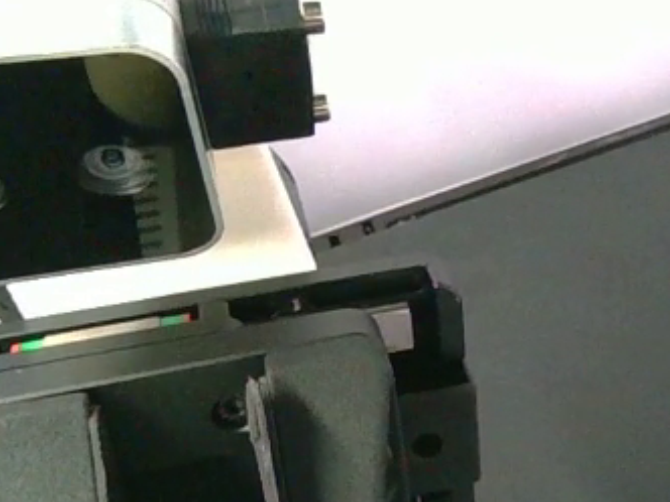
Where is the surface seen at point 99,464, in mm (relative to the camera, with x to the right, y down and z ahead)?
(-34, 32, 138)

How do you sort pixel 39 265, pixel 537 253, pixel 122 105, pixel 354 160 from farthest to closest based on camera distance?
pixel 354 160 > pixel 537 253 > pixel 39 265 > pixel 122 105

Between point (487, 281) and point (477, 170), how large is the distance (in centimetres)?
15.1

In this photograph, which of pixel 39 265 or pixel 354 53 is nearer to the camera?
pixel 39 265

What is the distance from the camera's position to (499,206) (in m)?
0.692

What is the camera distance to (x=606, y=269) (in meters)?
0.616

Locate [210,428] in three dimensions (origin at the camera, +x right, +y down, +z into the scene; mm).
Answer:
(-20, 30, 152)

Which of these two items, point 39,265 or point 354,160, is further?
point 354,160

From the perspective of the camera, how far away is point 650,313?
57.7 centimetres

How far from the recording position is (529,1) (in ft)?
2.200

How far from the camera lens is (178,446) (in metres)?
0.153

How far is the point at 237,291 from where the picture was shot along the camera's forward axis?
16.6 centimetres

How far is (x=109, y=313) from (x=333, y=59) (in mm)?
526

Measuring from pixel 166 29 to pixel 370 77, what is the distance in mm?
579

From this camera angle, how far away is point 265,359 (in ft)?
0.477

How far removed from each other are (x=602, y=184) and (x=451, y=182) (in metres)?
0.138

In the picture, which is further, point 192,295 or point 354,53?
point 354,53

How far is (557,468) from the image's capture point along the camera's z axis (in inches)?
20.27

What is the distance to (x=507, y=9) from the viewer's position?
67.0 centimetres

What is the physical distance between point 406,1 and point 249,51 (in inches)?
21.57

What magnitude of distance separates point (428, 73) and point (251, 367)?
0.571m

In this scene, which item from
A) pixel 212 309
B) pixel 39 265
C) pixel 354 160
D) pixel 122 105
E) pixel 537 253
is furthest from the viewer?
pixel 354 160

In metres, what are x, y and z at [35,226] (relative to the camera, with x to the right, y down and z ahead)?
(-0.040, -0.003, 0.132)
